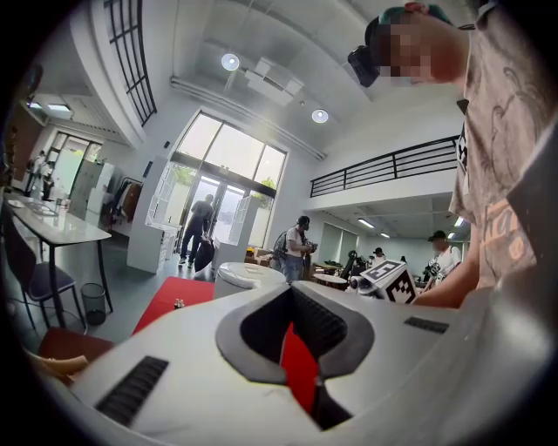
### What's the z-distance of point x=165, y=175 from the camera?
~169.2 centimetres

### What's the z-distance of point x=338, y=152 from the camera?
~372.6 centimetres

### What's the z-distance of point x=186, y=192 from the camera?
~284.2 centimetres

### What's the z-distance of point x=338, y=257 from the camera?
~529.2 centimetres

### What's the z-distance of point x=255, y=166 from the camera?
~369.4 centimetres

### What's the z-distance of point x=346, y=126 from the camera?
~355.0 centimetres

